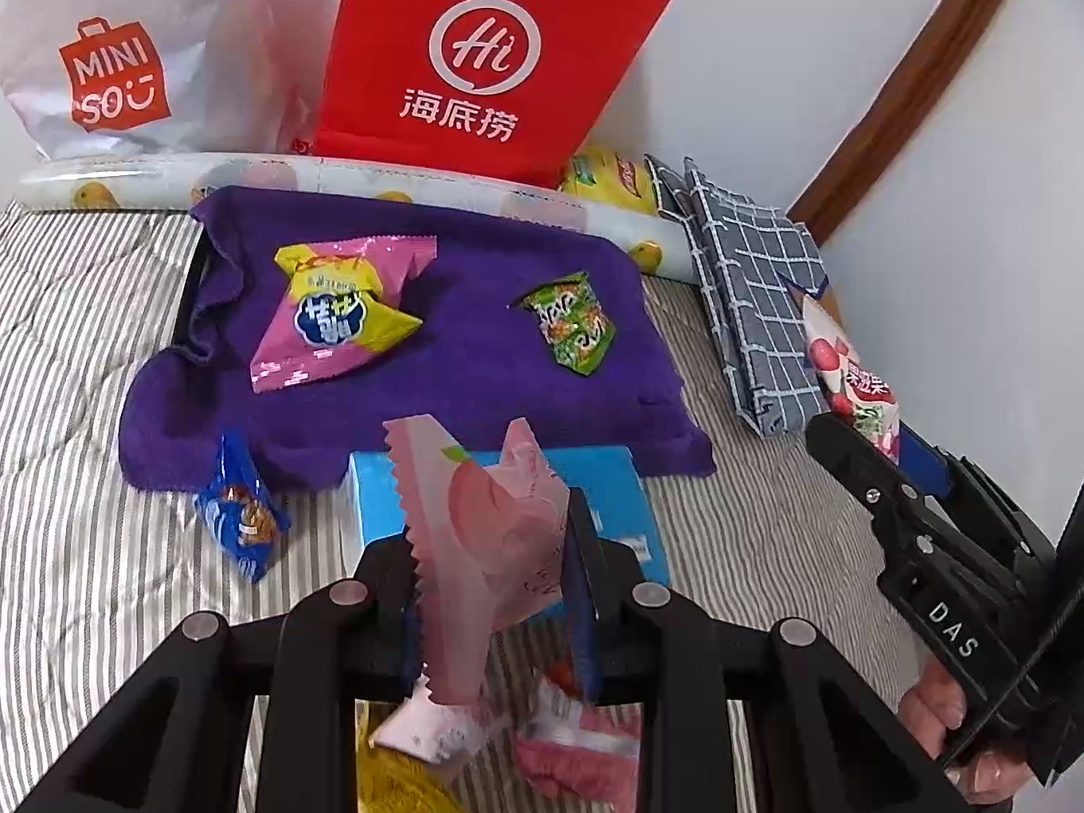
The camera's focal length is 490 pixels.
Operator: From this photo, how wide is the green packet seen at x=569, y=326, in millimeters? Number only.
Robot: 50
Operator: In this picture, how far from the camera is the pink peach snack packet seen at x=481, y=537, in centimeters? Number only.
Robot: 10.8
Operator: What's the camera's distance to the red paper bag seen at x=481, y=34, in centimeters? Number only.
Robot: 30.0
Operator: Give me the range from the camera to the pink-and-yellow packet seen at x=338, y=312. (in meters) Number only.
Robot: 0.257
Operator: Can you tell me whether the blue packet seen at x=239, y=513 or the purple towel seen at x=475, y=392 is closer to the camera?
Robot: blue packet
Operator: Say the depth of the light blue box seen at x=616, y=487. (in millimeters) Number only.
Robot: 250
